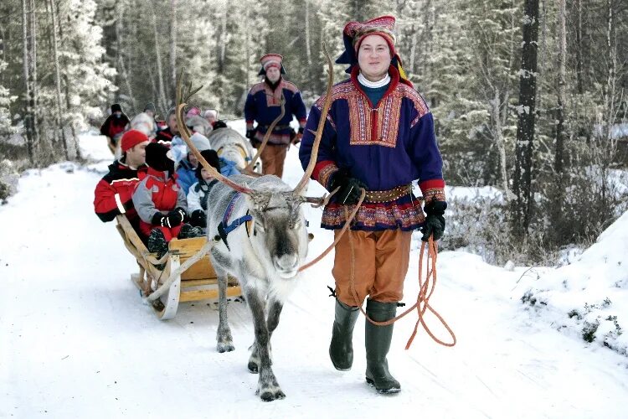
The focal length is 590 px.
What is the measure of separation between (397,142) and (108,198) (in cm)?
345

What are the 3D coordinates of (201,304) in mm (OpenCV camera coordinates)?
(-1135, 958, 5984)

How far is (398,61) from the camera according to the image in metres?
3.86

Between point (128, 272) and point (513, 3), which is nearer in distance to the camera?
point (128, 272)

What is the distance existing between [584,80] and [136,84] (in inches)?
1266

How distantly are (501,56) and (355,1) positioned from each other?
35.5ft

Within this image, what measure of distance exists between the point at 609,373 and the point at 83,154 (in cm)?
2362

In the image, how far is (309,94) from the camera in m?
41.3

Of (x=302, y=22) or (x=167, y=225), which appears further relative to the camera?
(x=302, y=22)

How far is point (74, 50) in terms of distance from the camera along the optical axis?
25078 millimetres

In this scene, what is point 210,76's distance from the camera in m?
36.1

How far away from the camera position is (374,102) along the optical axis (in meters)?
3.77

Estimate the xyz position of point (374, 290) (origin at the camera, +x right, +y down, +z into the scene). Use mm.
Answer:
(406, 541, 3975)

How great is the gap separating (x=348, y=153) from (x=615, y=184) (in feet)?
17.7

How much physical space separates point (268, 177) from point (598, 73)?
11.0 m

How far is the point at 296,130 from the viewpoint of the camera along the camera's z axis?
35.0ft

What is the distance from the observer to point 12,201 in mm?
12070

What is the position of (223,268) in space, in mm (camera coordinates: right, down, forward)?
(-739, 480, 4828)

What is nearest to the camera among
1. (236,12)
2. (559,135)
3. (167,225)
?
(167,225)

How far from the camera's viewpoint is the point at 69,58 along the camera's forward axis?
24.8 meters

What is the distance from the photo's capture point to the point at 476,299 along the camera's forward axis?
18.6 ft

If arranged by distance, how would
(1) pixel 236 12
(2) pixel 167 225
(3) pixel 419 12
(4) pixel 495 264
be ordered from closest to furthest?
1. (2) pixel 167 225
2. (4) pixel 495 264
3. (3) pixel 419 12
4. (1) pixel 236 12

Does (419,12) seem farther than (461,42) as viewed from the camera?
Yes
